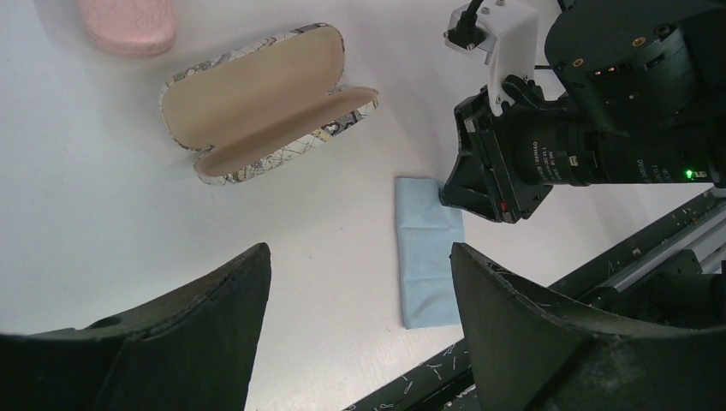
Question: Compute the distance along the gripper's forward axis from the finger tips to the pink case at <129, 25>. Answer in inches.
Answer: 7.3 inches.

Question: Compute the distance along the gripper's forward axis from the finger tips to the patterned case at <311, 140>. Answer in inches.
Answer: 5.1 inches.

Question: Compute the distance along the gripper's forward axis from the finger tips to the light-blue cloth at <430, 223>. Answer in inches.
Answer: 5.2 inches.

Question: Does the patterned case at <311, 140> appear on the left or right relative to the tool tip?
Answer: Left.

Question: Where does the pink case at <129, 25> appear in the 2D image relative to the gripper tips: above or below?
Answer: Above.

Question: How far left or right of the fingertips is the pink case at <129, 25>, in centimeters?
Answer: Left by 16.5 centimeters.

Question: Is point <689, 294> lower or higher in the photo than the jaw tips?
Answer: Lower.

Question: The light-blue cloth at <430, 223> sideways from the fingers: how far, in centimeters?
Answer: Right by 6.4 centimeters.

